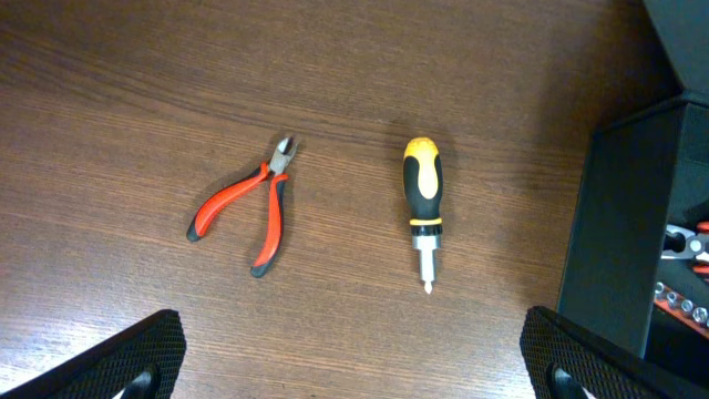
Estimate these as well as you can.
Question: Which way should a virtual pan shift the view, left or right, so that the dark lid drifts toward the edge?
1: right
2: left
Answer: 2: left

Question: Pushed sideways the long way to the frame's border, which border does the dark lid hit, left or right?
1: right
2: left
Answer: 2: left

